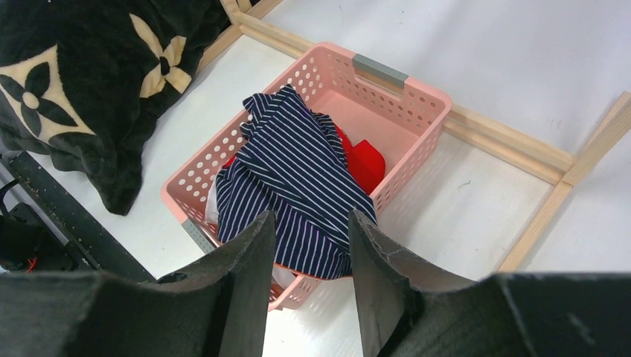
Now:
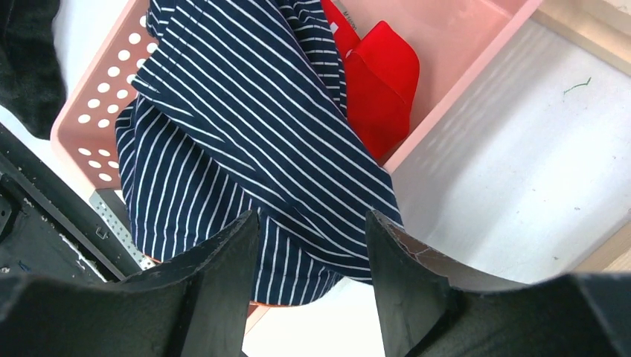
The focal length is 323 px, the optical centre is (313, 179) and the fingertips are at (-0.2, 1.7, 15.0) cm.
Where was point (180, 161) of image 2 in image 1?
[256, 195]
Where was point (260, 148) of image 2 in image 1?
[305, 186]
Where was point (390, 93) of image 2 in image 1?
[371, 173]
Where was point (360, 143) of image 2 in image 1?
[356, 182]
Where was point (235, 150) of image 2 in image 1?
[290, 187]
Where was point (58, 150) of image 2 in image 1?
[165, 197]
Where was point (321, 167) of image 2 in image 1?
[337, 194]
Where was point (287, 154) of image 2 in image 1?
[320, 188]
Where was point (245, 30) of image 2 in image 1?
[304, 131]
